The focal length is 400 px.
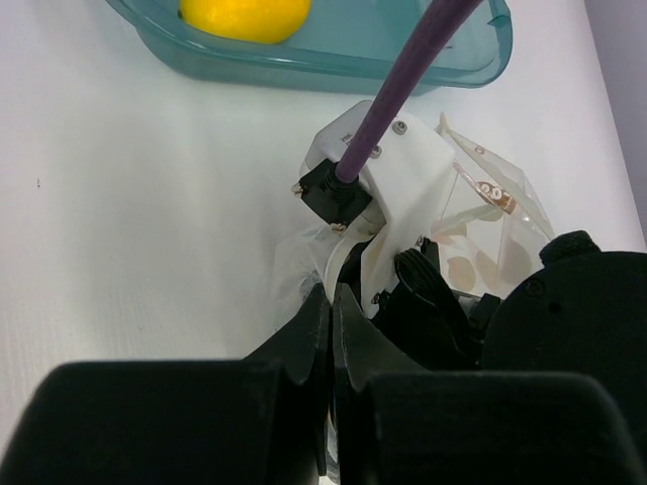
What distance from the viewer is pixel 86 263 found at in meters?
0.26

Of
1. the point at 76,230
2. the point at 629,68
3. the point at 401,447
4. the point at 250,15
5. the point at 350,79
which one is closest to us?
the point at 401,447

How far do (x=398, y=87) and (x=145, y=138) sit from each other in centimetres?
25.0

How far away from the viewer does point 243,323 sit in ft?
0.99

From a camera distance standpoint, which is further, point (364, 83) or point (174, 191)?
point (364, 83)

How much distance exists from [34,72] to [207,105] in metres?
0.12

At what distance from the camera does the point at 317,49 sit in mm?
376

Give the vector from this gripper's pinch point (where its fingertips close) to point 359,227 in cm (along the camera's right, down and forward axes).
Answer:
(1.1, -2.5, 0.4)

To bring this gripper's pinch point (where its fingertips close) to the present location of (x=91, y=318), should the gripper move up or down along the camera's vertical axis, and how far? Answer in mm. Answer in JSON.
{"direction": "down", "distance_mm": 31}

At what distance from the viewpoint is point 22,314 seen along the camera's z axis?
0.24 meters

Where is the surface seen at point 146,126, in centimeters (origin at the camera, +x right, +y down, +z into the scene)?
(-13.7, -8.7, 29.4)

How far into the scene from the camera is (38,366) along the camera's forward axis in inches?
9.53

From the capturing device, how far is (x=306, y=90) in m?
0.36

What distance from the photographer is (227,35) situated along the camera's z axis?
0.28 meters

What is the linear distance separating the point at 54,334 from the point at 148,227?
90 mm

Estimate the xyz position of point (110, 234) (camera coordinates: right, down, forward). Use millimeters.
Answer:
(-151, -6, 272)

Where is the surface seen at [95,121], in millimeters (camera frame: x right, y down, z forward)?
(-166, -87, 279)

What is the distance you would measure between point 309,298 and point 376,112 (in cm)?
5.9

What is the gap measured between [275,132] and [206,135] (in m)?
0.06

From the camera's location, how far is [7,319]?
0.24 m

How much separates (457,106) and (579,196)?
0.761 ft

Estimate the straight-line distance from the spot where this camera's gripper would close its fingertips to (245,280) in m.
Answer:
0.17

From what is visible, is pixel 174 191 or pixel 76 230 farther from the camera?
pixel 174 191

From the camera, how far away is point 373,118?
0.364 ft

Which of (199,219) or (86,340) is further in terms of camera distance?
(199,219)

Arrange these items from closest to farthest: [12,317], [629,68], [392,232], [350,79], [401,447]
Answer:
[401,447], [392,232], [12,317], [350,79], [629,68]

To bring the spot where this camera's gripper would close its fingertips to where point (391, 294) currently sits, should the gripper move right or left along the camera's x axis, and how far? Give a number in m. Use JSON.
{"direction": "right", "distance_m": 0.026}
